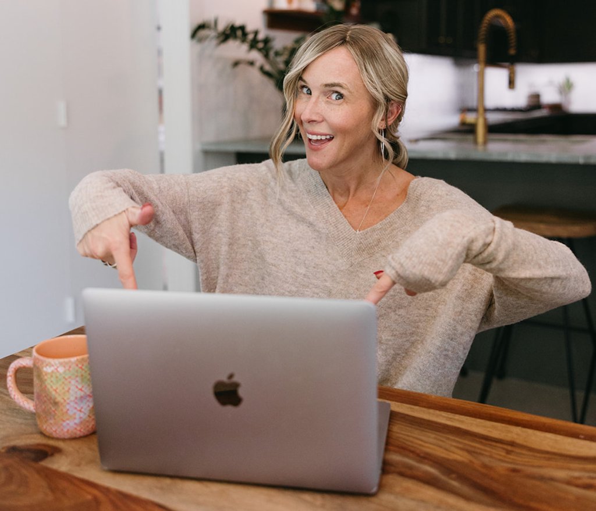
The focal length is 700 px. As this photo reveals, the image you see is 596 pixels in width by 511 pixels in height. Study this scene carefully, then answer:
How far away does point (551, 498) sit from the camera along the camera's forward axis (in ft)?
2.67

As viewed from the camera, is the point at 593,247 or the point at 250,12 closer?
the point at 593,247

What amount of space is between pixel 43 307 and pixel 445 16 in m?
3.25

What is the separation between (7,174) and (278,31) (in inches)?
65.2

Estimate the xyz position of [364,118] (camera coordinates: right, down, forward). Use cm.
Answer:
(13, -27, 140)

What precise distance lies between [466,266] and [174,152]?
2.16 m

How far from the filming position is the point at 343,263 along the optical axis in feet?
4.58

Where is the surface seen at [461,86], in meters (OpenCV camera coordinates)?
(1.37, -1.42, 5.88)

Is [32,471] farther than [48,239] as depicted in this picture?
No

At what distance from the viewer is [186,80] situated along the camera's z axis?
3.13 m

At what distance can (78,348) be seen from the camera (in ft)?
3.31

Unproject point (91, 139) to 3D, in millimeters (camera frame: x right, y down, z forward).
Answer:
(-892, -500, 3025)

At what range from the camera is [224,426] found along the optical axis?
0.81m

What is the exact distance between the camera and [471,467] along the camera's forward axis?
879 mm

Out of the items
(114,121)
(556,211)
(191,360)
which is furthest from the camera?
(114,121)

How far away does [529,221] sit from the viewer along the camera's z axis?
2432 millimetres

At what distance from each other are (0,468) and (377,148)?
95cm

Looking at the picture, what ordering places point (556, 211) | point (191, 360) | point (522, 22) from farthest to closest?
point (522, 22) > point (556, 211) > point (191, 360)

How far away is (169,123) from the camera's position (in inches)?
127

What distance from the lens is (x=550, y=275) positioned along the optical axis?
109cm

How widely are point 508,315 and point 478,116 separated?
1937 mm

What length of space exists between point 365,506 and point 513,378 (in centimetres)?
240
